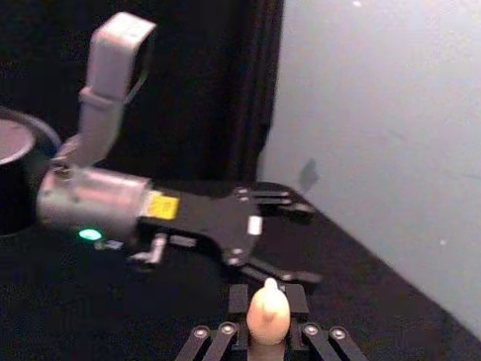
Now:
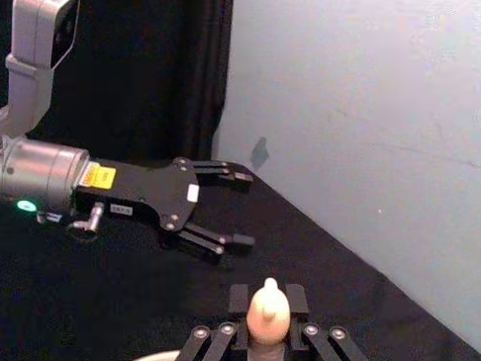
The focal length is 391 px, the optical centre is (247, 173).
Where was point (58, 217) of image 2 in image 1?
[117, 245]
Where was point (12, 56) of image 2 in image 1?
[88, 90]
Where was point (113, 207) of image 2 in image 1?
[174, 238]
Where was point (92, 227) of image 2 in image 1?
[154, 260]
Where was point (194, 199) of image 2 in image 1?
[256, 232]
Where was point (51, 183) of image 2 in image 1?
[116, 213]
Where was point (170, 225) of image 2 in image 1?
[233, 260]
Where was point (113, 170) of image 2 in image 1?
[175, 200]
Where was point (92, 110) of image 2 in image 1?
[142, 127]
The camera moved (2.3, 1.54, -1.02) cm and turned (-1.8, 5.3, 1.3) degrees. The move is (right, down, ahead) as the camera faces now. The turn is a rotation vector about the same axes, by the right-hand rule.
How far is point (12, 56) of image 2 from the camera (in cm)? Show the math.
In image 1: (88, 90)
Lens distortion: small
With the camera's turn undone = (88, 90) rotated by (1.8, -5.3, -1.3) degrees = (41, 77)
Parallax in x = 41 − 12 = 29 px
Pixels from centre = 41 − 247 = -206 px
Depth = (focal length × move right − pixels from centre × move ahead) / parallax = (391 × 2.3 − (-206) × (-1.02)) / 29 = (899.3 − 210.12) / 29 = 689.18 / 29 = 23.8 cm
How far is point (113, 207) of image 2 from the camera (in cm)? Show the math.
In image 1: (174, 238)
Lens distortion: small
With the camera's turn undone = (174, 238) rotated by (1.8, -5.3, -1.3) degrees = (138, 229)
Parallax in x = 138 − 113 = 25 px
Pixels from centre = 138 − 247 = -109 px
Depth = (focal length × move right − pixels from centre × move ahead) / parallax = (391 × 2.3 − (-109) × (-1.02)) / 25 = (899.3 − 111.18) / 25 = 788.12 / 25 = 31.5 cm
